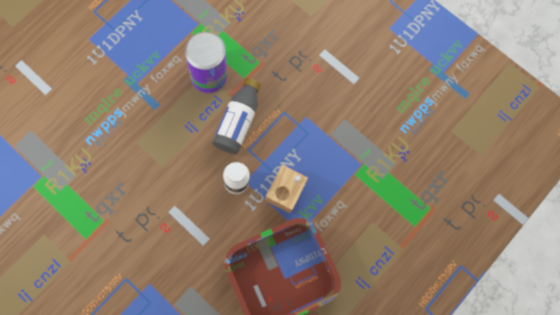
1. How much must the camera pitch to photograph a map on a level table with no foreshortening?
Approx. 14 degrees.
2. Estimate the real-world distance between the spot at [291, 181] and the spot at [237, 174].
Approx. 0.10 m.
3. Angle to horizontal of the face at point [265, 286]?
Approx. 0 degrees.
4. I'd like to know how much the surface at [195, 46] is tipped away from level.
Approx. 0 degrees.
